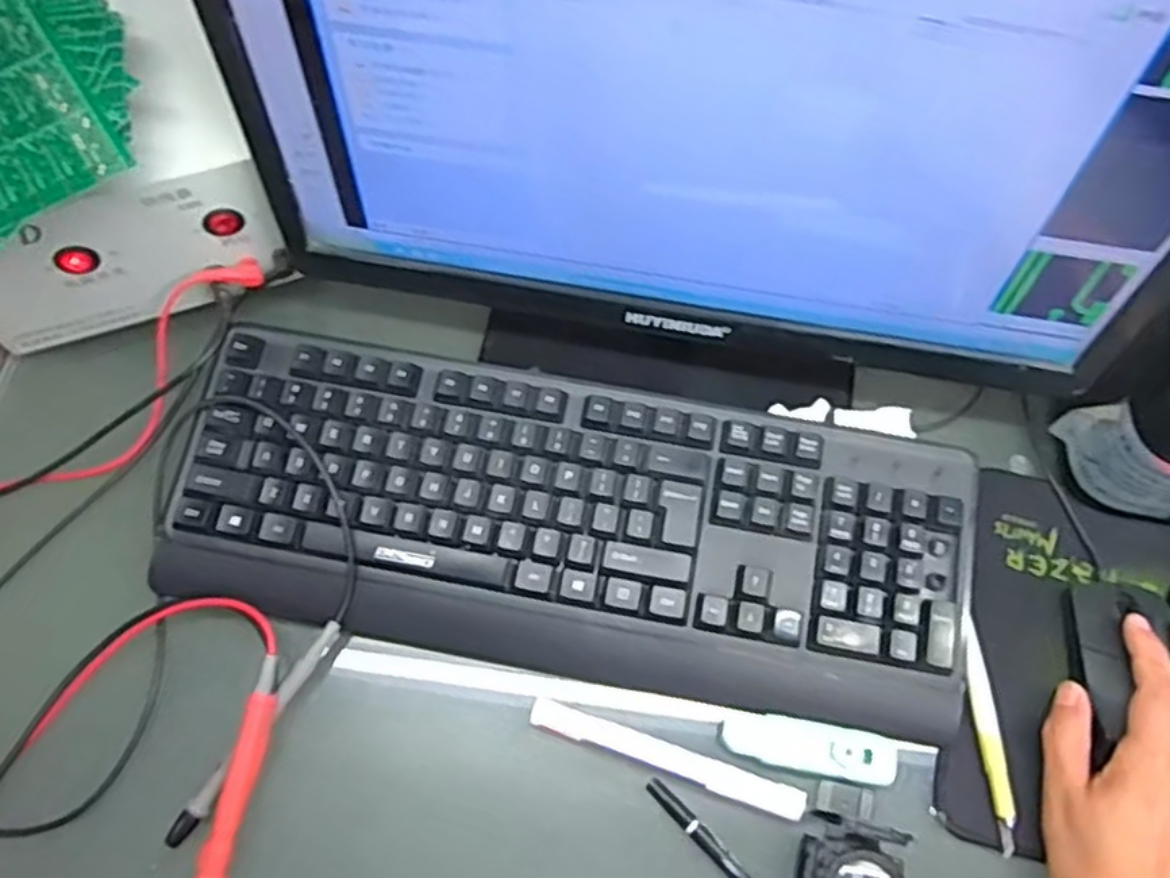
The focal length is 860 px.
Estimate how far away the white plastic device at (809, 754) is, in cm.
44.1
